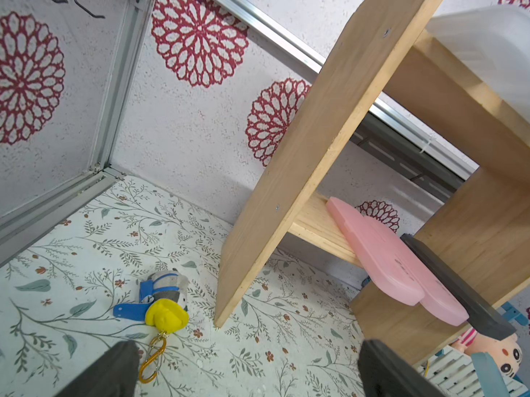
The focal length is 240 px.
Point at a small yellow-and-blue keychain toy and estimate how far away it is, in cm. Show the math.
Pixel: (160, 310)
Opposite edges: (120, 304), (171, 333)
Span in the image = sqrt((171 - 120)**2 + (333 - 304)**2) = 59 px
True span ~ 7.7 cm
Distance from the camera = focal length * true span / span in the image = 240 * 7.7 / 59 = 31.3 cm
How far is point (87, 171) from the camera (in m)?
0.55
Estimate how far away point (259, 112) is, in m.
0.60
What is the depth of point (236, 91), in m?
0.58
